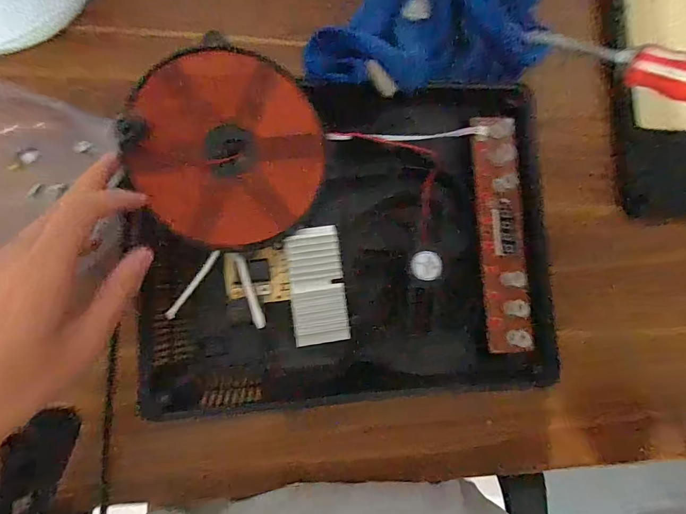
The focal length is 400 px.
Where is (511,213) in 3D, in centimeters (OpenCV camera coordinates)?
(14.7, -3.8, 34.5)

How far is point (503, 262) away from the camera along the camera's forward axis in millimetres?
343

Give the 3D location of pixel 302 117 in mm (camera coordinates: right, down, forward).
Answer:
(-34, -117, 333)

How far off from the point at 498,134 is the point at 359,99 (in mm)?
128

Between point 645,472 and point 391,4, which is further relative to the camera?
point 645,472

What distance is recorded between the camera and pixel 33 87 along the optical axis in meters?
0.355

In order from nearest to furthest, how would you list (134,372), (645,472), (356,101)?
1. (134,372)
2. (356,101)
3. (645,472)

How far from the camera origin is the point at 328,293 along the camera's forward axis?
1.133ft

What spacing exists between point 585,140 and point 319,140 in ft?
0.976

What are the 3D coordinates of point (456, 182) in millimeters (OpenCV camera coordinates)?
(101, -67, 355)

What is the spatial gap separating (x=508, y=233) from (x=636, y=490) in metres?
0.373

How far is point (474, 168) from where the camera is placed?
353 mm

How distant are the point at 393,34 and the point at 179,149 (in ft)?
0.709

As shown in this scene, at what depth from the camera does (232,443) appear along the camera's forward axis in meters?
0.324

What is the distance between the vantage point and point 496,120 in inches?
14.01

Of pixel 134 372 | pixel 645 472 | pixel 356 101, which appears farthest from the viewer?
pixel 645 472

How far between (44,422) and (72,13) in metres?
0.345

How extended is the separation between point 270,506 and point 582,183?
0.443 meters

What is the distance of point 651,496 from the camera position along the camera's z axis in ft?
1.484

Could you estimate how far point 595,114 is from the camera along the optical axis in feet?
1.371

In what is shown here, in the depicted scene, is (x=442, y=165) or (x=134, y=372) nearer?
(x=134, y=372)

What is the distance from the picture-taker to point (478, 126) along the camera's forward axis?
0.356 meters

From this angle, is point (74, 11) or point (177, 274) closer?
point (177, 274)
